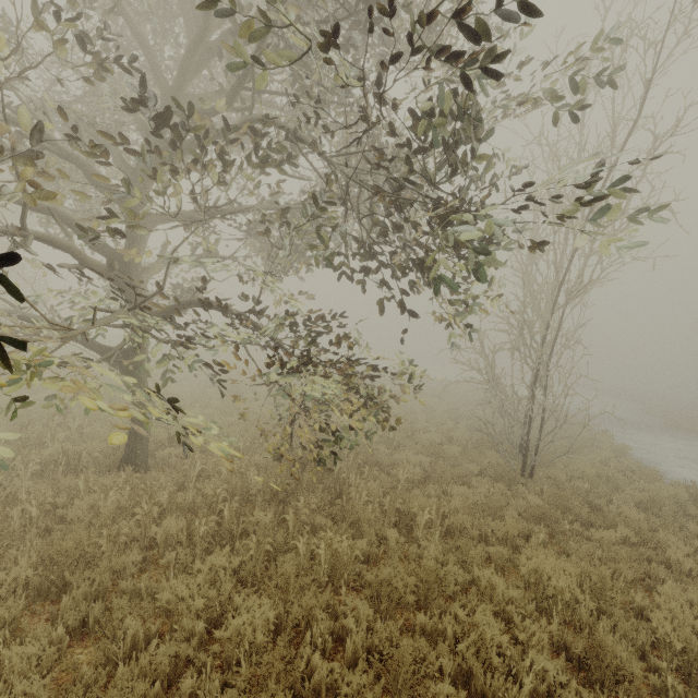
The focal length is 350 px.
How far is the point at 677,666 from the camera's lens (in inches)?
169

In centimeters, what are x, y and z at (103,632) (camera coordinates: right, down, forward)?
(-276, 318, 392)

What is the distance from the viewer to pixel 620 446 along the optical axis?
14820mm

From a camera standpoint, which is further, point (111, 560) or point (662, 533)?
point (662, 533)

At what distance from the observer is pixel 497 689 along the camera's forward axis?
3.54 meters

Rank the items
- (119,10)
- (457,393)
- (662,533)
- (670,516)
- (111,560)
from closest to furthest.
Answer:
(111,560) < (119,10) < (662,533) < (670,516) < (457,393)

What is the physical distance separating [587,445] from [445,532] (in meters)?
11.4

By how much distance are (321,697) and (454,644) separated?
5.93 feet

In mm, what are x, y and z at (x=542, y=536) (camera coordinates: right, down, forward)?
(3699, 3574, 6668)

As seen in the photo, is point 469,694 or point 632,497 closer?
point 469,694

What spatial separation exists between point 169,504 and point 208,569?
1.53m

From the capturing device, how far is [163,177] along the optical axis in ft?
13.2

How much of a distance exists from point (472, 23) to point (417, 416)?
12.6 metres

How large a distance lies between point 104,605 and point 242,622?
5.56 feet

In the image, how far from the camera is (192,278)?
1103 centimetres

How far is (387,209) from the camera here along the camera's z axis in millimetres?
5535

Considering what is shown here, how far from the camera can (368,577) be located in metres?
4.60

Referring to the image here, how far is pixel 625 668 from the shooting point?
3916mm

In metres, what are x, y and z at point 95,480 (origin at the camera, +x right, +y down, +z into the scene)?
(-4.80, 2.49, 6.60)

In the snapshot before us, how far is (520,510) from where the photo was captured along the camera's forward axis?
802 centimetres

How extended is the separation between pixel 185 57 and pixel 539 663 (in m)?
10.4

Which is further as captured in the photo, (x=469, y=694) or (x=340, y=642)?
(x=340, y=642)

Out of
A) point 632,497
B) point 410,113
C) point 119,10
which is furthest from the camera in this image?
point 632,497
